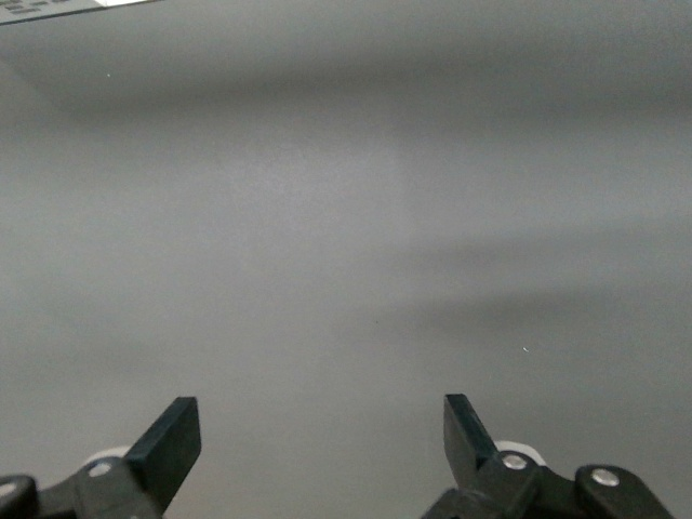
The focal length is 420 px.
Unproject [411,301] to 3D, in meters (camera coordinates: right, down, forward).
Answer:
(0.079, 0.047, 0.534)

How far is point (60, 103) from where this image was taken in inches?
20.94

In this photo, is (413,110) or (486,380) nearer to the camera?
(413,110)

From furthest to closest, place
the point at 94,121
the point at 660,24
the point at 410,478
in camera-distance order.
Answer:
the point at 410,478, the point at 94,121, the point at 660,24

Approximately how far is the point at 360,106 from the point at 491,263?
0.25m

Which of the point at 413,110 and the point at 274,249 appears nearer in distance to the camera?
the point at 413,110

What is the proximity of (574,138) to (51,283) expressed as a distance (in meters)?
0.70

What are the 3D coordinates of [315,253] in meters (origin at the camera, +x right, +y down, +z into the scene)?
(-0.044, -0.014, 0.535)

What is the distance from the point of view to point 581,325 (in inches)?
20.44

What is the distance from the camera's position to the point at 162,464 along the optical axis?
4.75 inches

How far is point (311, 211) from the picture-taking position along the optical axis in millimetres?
526

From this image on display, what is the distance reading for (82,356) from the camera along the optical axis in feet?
1.95

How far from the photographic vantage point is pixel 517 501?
0.296 ft

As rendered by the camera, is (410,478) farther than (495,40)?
Yes

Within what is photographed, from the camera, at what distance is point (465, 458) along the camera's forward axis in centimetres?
12.0

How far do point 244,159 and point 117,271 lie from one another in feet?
0.78

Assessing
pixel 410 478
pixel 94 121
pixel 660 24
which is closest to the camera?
pixel 660 24

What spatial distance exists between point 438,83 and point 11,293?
64.1cm

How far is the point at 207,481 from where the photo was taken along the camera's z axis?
24.08 inches

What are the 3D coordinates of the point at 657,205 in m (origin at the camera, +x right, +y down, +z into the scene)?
(0.362, -0.068, 0.487)

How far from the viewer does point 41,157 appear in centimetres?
54.7

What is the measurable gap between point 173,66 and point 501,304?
19.73 inches

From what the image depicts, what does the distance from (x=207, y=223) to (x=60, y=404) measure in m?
0.36
